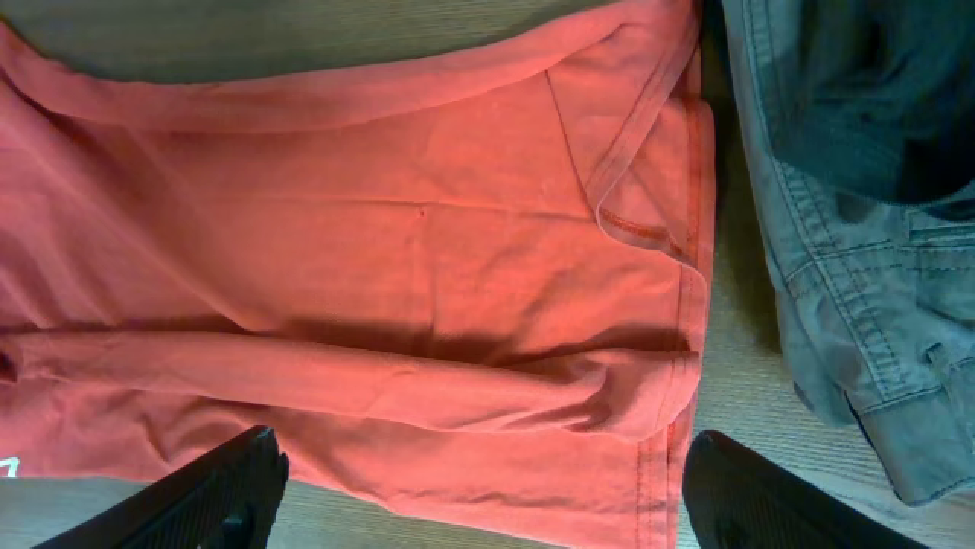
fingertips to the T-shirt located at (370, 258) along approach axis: 22 cm
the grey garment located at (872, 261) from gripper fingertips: 19 cm
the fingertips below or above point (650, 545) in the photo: above
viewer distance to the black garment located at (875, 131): 19 cm
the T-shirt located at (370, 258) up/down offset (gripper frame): down: 5 cm
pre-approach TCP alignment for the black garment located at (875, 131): right: 15 cm, then up: 4 cm
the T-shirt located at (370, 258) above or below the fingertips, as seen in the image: above
